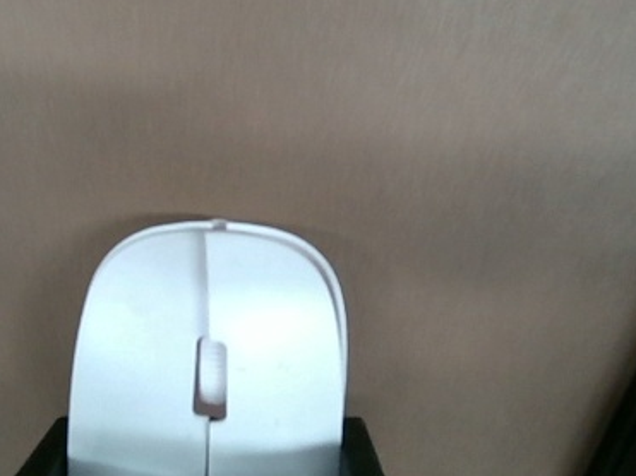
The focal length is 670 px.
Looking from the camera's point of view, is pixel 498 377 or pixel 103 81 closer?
pixel 103 81

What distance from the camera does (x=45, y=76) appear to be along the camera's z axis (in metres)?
0.137

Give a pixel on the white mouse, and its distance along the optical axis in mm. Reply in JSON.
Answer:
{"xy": [208, 392], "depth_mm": 140}

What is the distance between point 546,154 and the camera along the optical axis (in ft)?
0.511

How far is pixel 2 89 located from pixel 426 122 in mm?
93

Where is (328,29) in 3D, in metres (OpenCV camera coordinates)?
(0.002, -0.045, 0.143)

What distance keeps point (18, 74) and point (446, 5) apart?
9.3cm

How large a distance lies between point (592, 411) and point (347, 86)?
10.1 centimetres

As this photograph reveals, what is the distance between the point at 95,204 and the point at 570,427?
0.418 feet

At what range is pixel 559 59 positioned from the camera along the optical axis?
15.2 cm

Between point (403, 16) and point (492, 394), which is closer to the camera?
point (403, 16)

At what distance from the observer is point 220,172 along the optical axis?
14.6 cm

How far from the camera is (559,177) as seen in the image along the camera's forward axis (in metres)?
0.158

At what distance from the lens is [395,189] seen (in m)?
0.153

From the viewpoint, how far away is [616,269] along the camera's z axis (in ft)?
0.539

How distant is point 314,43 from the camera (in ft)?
0.470

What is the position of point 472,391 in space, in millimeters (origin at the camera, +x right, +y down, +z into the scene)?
(37, 37, 166)
